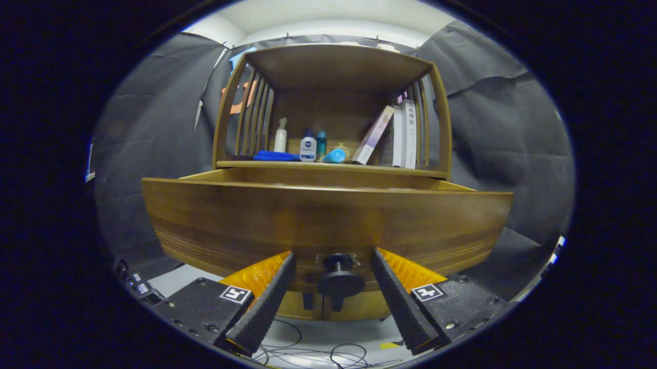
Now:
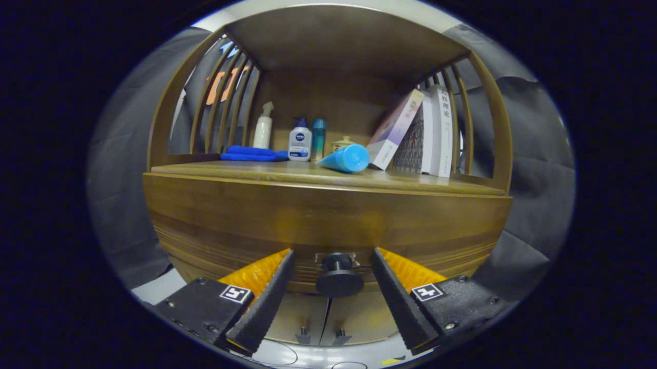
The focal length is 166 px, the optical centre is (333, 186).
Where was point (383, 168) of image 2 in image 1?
[365, 165]
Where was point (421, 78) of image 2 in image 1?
[399, 92]
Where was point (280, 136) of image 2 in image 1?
[293, 143]
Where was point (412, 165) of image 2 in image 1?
[388, 161]
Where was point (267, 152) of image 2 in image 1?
[286, 155]
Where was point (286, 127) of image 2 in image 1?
[298, 137]
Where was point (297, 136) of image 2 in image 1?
[306, 143]
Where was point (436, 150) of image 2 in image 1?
[403, 149]
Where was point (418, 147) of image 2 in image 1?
[391, 148]
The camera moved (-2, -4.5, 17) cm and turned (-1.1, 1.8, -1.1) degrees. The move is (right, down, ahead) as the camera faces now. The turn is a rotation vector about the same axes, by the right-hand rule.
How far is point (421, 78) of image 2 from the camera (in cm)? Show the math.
In image 1: (399, 92)
Lens distortion: too large to triangulate
Depth by eye ≈ 35.4 cm
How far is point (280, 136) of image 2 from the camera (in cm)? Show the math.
In image 1: (293, 143)
Lens distortion: too large to triangulate
Depth by eye ≈ 44.5 cm
